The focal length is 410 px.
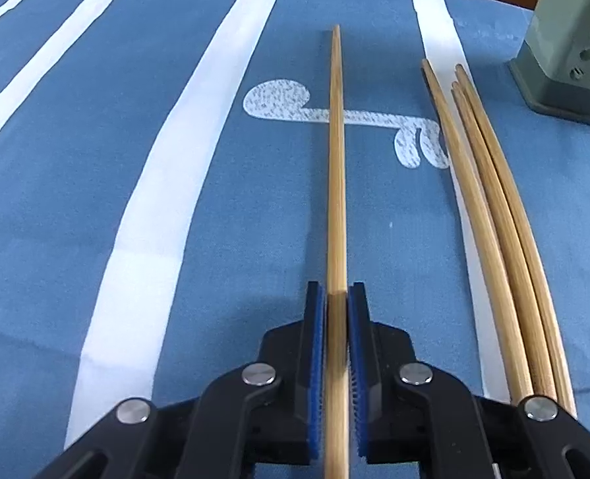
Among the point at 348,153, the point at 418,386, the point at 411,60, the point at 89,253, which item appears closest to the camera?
the point at 418,386

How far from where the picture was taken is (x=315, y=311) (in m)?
0.105

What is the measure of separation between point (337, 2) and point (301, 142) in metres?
0.157

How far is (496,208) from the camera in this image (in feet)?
0.513

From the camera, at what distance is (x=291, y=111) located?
189mm

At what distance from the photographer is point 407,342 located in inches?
3.62

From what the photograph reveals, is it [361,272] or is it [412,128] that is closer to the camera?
[361,272]

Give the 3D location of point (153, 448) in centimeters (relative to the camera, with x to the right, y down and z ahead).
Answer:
(-2.6, 3.7, 6.2)

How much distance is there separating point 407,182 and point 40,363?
0.162 metres

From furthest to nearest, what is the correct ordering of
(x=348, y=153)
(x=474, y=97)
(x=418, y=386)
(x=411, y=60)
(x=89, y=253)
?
(x=411, y=60) → (x=474, y=97) → (x=348, y=153) → (x=89, y=253) → (x=418, y=386)

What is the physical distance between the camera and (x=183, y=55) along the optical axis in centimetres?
21.5

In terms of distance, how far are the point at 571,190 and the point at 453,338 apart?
11.0 cm

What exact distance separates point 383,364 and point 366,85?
16.2 cm

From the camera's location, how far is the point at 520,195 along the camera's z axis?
165 mm

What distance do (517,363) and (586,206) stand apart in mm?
100

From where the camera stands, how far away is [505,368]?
0.121 meters

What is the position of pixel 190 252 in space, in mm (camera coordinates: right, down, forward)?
(-38, 5, 145)

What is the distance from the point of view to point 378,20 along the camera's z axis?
0.812 feet

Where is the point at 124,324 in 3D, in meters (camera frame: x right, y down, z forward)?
(-0.058, 0.030, 0.128)

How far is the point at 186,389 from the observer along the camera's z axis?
0.386 ft

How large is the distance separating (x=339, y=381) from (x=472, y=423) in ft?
0.183

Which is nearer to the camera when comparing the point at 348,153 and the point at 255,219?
the point at 255,219

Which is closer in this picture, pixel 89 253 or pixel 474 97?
pixel 89 253
